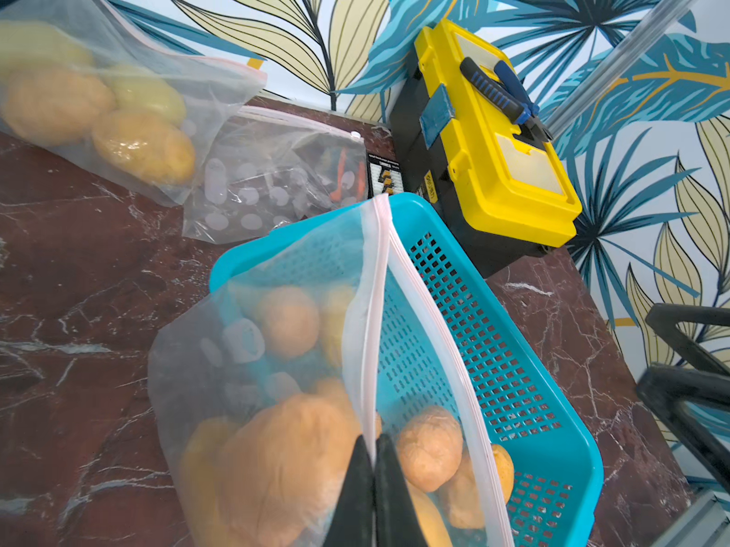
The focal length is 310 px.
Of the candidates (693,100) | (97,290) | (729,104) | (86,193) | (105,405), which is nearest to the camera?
(105,405)

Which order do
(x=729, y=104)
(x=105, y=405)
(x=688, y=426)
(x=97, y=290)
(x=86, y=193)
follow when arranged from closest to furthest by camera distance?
1. (x=688, y=426)
2. (x=105, y=405)
3. (x=97, y=290)
4. (x=86, y=193)
5. (x=729, y=104)

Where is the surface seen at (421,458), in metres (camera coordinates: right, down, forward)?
(0.054, 0.163, 0.288)

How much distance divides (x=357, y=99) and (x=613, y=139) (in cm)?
55.1

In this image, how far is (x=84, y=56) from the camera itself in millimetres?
325

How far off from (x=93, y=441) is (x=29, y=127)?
282 millimetres

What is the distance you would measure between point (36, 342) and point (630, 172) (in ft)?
3.03

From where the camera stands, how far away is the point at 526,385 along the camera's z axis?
0.34 metres

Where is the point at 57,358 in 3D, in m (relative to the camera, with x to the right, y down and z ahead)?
(-0.254, 0.066, 0.261)

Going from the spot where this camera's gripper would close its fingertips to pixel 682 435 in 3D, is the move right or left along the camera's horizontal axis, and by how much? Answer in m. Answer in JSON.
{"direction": "right", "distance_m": 0.132}

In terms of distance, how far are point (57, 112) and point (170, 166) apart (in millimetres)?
101

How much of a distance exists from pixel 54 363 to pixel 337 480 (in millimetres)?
282

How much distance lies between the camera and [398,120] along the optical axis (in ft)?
1.83

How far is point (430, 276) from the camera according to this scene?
39.3cm

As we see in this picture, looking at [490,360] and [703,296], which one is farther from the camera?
[703,296]

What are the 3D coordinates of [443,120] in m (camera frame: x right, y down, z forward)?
(0.106, -0.192, 0.407)

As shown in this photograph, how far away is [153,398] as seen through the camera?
271 mm

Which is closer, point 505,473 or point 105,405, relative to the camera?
point 105,405

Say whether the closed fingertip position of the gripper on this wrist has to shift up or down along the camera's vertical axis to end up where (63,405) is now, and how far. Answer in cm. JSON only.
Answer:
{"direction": "down", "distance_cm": 4.8}

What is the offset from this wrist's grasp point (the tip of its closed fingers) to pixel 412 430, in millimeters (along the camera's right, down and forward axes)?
(46, 97, 210)

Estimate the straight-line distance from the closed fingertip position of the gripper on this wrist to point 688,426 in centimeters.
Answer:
13.6

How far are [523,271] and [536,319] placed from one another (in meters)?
0.09

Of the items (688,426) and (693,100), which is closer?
(688,426)

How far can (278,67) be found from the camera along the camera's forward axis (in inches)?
19.75

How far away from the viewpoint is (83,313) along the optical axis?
281mm

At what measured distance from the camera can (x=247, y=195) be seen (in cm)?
39.9

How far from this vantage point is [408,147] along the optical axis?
520mm
